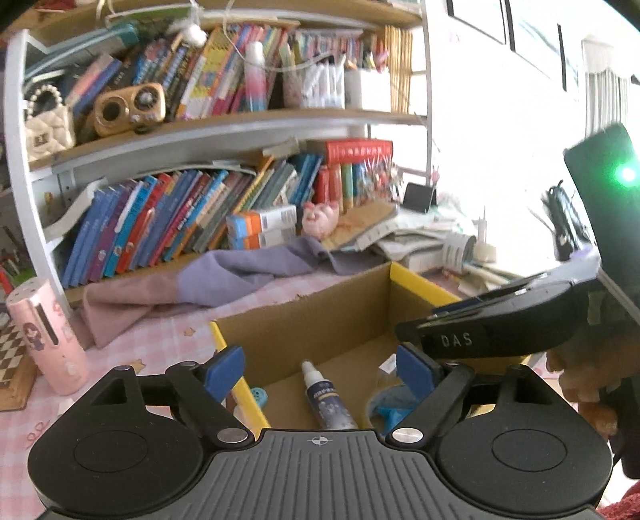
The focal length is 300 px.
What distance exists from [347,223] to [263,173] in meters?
0.222

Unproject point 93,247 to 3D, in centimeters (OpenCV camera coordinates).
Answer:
(-48.7, -6.2, 50.1)

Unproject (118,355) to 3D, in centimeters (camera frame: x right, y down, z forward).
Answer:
(-32.9, 12.9, 38.9)

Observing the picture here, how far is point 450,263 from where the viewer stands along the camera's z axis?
0.541m

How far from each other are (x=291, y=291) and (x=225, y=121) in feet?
1.146

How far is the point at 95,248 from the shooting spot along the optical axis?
50.3cm

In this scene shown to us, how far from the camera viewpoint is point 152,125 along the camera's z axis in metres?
0.428

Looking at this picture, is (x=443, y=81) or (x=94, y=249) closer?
(x=94, y=249)

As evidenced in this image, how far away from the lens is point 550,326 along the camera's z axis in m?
0.099

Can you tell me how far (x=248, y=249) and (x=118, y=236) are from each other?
29.3 cm

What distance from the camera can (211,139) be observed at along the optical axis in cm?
70.0

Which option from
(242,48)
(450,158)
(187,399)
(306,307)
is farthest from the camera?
(450,158)

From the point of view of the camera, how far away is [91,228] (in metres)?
0.487

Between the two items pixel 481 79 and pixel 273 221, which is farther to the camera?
pixel 481 79

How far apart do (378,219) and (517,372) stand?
0.570 metres

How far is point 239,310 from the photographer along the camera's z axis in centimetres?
50.8

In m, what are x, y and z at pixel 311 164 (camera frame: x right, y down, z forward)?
(-0.025, -0.269, 0.687)

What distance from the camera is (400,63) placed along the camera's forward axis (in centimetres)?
62.8

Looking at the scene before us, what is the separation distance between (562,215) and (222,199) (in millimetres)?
1741

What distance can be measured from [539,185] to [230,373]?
6.277ft

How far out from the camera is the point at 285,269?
0.604 m

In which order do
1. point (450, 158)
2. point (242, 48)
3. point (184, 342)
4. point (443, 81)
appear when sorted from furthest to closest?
point (450, 158) > point (443, 81) > point (242, 48) > point (184, 342)
